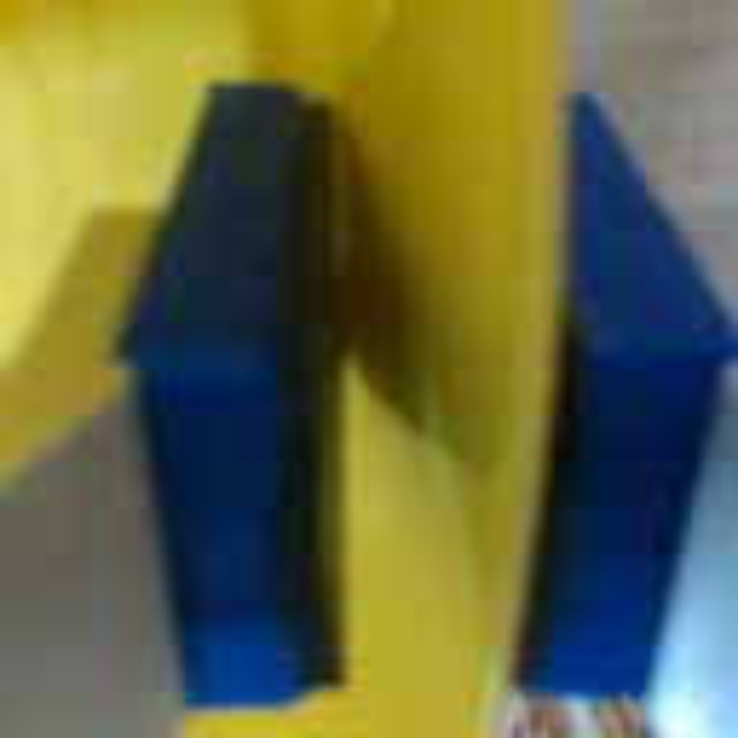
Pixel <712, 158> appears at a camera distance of 8.9 cm.
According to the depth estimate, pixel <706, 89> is 8.5 cm from the camera.
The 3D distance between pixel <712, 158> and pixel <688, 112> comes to 0.6 cm.
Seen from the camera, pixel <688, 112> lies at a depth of 8.5 cm.
